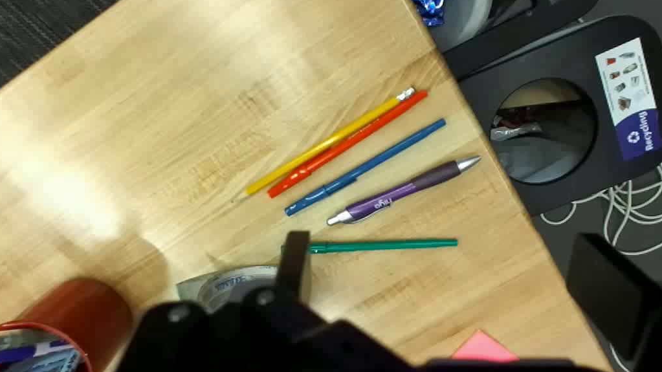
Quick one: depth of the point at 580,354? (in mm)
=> It's 439mm away.
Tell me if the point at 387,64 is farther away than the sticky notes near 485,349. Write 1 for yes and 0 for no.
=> 0
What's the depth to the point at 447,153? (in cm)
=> Depth: 38.9cm.
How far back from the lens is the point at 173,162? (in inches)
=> It's 15.7in away.
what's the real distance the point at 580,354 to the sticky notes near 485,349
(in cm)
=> Straight line: 9.3cm.
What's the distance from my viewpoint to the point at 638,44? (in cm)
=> 78.8cm, roughly.
